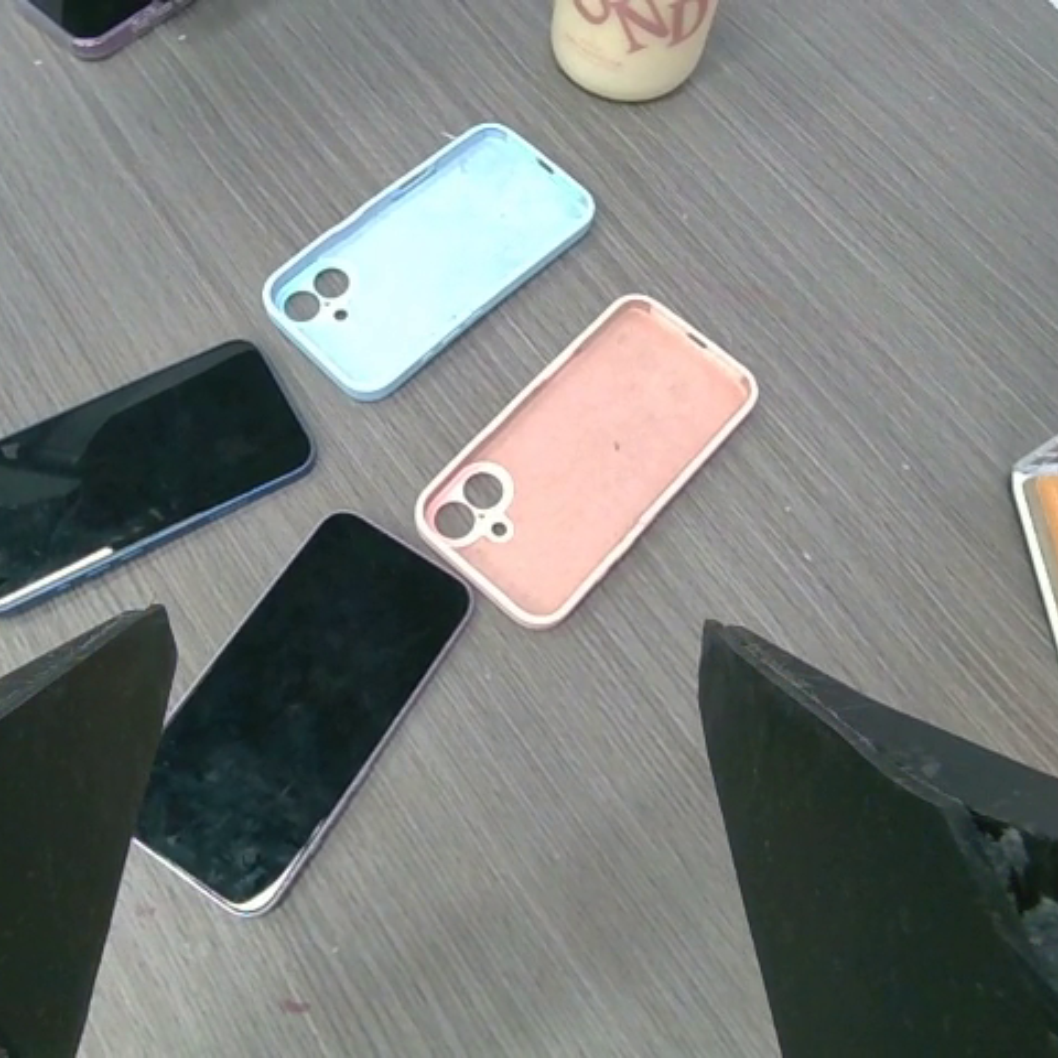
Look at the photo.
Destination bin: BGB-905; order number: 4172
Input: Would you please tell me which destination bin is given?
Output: BGB-905
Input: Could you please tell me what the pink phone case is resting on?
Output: The pink phone case is resting on a grey table with a wood-grain pattern.
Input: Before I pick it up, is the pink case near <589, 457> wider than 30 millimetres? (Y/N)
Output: Y.
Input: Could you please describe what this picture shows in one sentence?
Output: A gripper's two black jaws are seen over a grey wood-grain table holding smartphones, two empty phone cases, and part of a cream-coloured container with lettering on it.
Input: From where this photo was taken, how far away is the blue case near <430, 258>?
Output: 436 millimetres, roughly.
